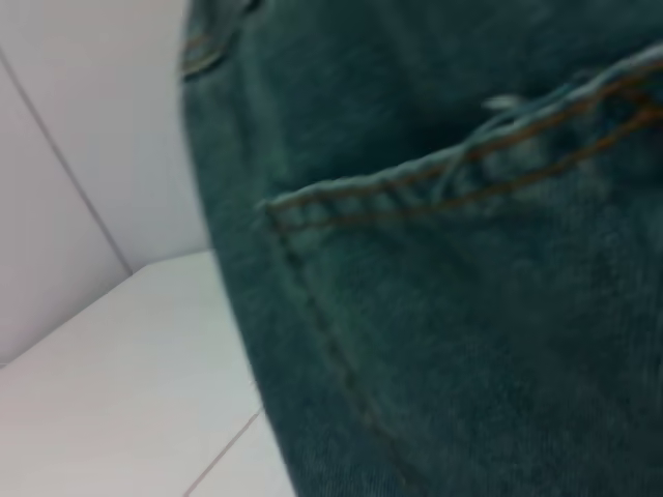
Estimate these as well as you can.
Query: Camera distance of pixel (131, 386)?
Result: 60.1 cm
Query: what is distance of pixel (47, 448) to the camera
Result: 56.0 cm
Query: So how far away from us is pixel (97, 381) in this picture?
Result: 65.6 cm
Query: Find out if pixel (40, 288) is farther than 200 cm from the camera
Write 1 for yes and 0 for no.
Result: 0
